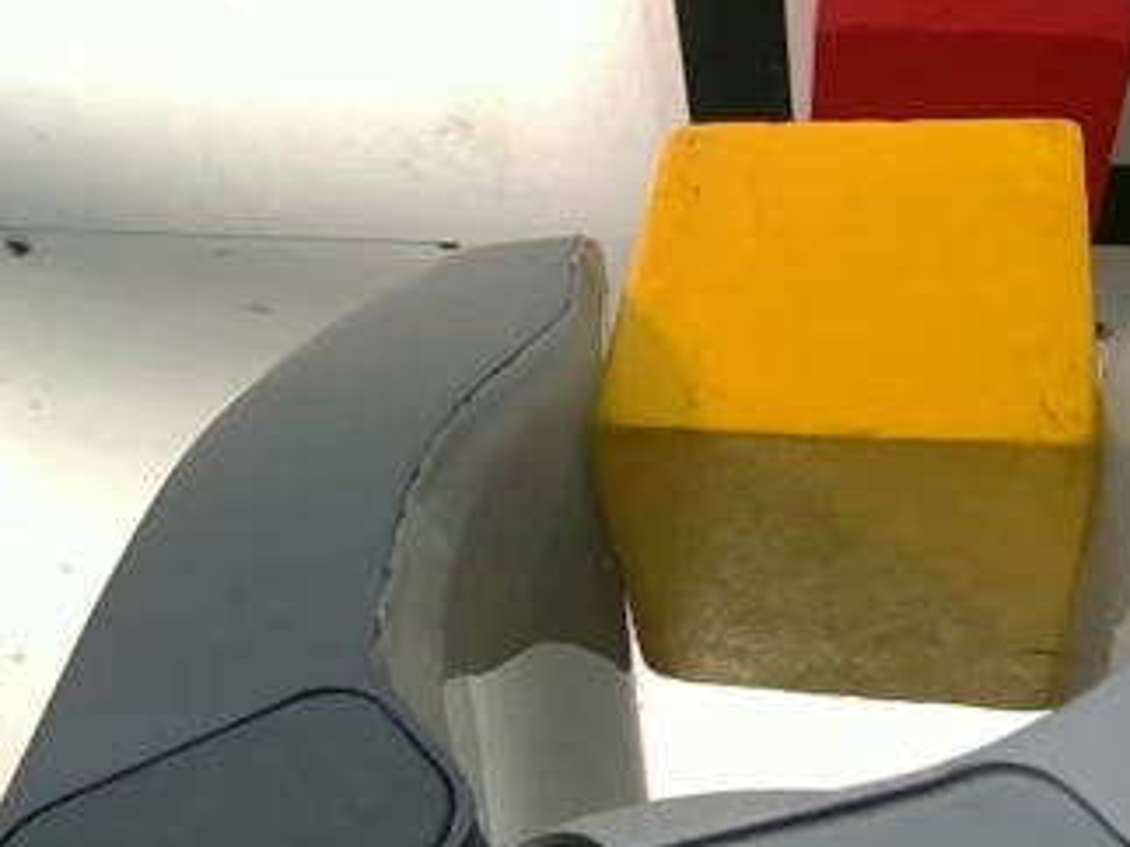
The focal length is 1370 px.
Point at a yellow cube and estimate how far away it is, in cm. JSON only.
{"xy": [844, 432], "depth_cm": 10.0}
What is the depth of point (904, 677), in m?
0.118
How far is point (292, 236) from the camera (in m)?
0.280
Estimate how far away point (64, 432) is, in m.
0.353
